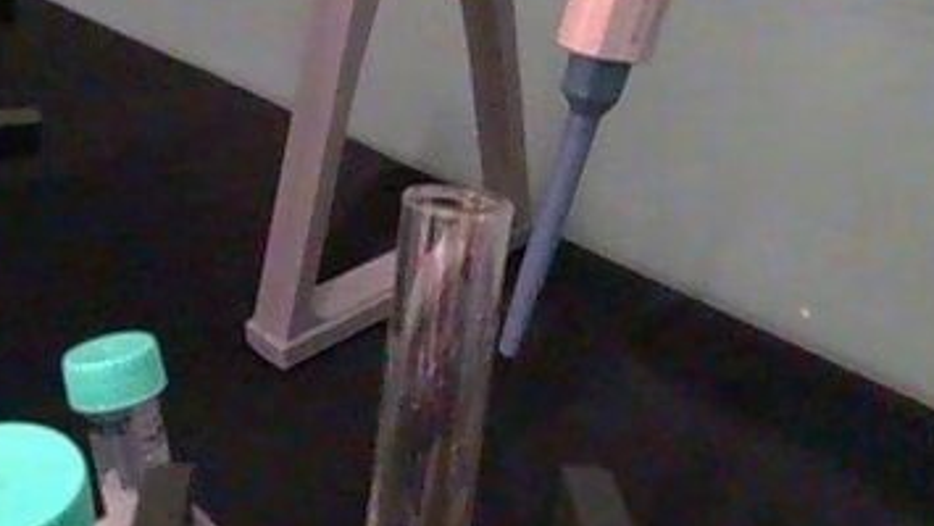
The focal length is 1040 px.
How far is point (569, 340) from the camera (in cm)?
44.1
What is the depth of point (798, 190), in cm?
42.4
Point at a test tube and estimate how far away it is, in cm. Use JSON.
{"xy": [456, 232], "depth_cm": 16.1}
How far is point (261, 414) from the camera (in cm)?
39.9
